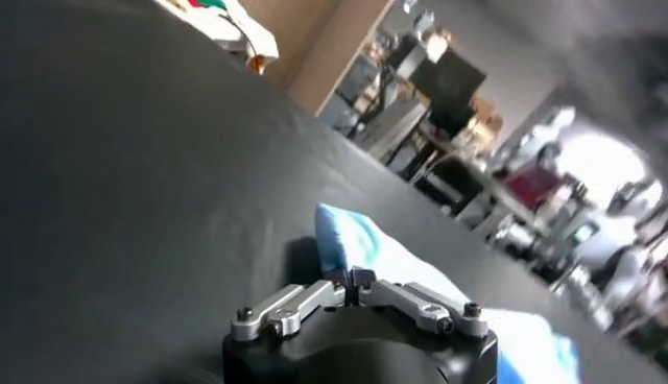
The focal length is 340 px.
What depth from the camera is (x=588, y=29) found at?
5.492 meters

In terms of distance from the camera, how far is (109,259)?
0.164 m

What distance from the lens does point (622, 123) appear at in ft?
18.543

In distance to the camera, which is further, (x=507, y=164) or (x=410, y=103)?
(x=507, y=164)

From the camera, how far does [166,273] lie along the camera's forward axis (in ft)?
0.581

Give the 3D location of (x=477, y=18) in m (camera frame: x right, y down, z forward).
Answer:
(2.520, -3.067, 5.979)

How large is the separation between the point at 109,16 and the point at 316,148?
28.2cm

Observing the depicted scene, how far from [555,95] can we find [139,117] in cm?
705.1

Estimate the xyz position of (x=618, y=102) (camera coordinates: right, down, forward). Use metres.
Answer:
(4.691, -1.485, 5.599)

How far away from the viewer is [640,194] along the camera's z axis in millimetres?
1607

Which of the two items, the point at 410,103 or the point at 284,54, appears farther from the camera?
the point at 410,103

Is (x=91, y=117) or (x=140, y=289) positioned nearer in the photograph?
(x=140, y=289)

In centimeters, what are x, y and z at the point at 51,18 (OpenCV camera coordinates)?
(-25.1, -15.5, 30.2)

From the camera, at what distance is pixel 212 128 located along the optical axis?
329 mm

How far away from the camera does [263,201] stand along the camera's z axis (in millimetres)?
286

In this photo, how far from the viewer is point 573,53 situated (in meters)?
5.638

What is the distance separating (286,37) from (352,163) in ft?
4.777

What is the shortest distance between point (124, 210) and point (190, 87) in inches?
8.81

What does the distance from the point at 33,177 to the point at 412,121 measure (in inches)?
93.92

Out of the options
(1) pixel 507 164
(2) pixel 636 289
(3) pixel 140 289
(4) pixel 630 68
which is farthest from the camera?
(4) pixel 630 68

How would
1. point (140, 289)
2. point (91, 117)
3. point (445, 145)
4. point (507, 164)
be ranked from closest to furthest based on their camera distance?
point (140, 289) < point (91, 117) < point (445, 145) < point (507, 164)

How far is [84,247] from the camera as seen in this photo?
16.1 cm

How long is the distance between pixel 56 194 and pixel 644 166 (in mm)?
7677
